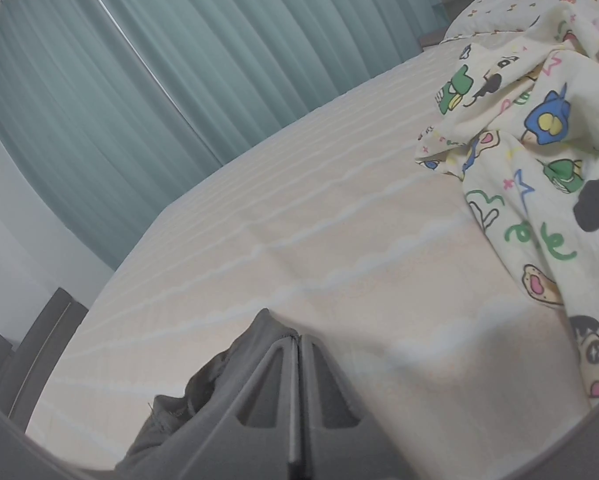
Measure the straight-line distance from the surface at (294, 305) to the surface at (475, 364). 13.2 cm
How distant is the surface at (193, 161) from the surface at (107, 174)? 71.2 cm
Find the depth of the surface at (193, 161). 127.8 cm
How far is the surface at (447, 361) from where the picture was taken? 9.9 cm
Order the surface at (366, 75) and the surface at (107, 174) by distance to the camera: which is closest? the surface at (366, 75)
